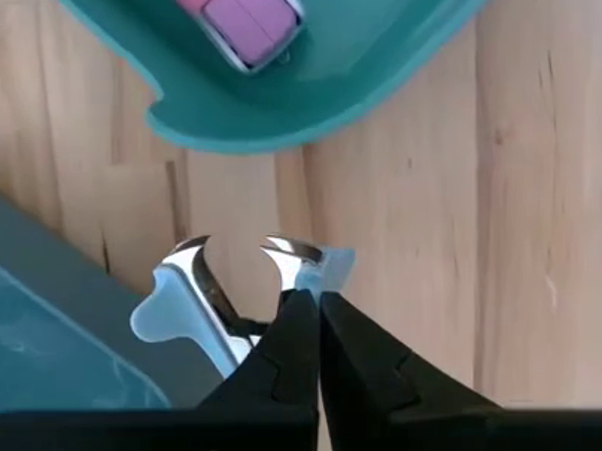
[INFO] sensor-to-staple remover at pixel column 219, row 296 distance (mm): 132
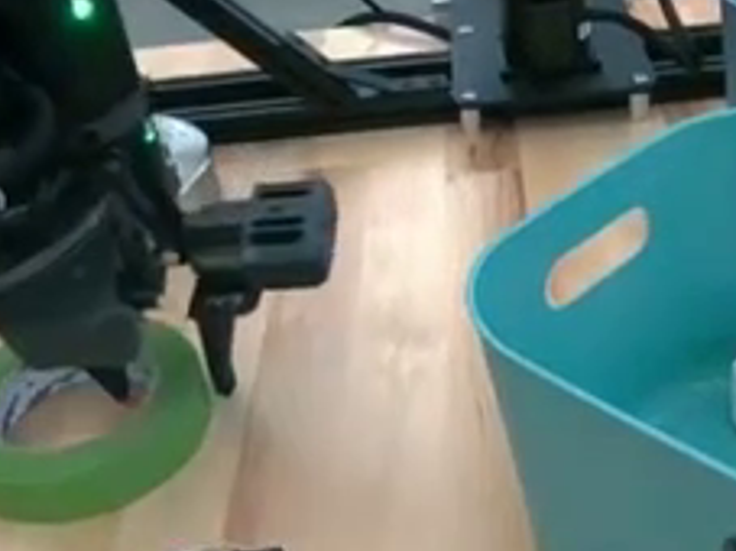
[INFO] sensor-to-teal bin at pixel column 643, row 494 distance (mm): 289
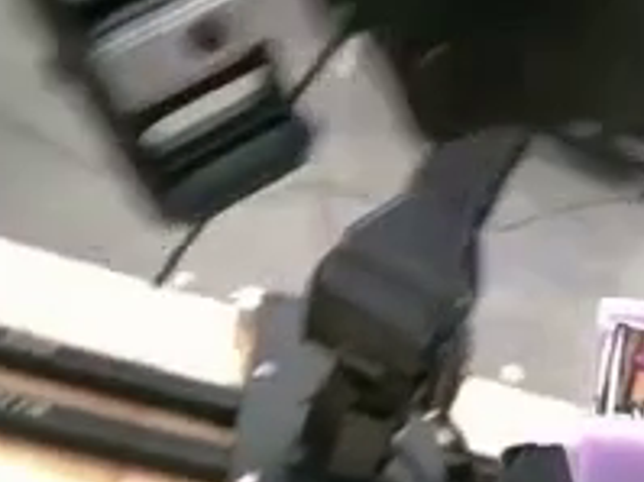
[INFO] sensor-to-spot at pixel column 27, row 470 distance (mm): 569
